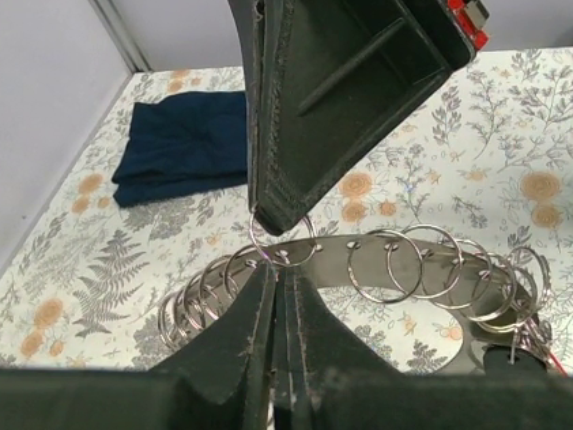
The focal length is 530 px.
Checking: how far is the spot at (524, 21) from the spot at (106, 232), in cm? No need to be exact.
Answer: About 65 cm
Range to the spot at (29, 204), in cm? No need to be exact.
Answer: About 79 cm
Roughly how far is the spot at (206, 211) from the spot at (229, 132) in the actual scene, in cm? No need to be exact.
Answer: About 12 cm
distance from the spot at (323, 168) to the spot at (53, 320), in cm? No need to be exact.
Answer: About 58 cm
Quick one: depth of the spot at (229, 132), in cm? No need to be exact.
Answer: About 72 cm
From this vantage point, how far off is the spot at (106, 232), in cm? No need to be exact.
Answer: About 71 cm
